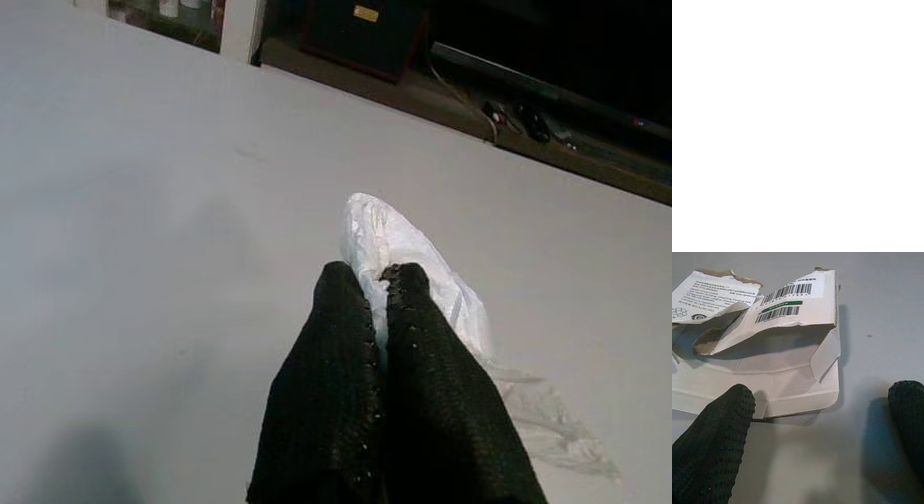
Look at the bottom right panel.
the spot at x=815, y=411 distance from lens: 0.11 meters
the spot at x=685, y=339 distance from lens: 0.14 meters
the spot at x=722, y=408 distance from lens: 0.07 meters
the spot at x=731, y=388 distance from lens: 0.09 meters
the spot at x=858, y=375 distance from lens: 0.12 meters
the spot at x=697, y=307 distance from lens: 0.14 meters
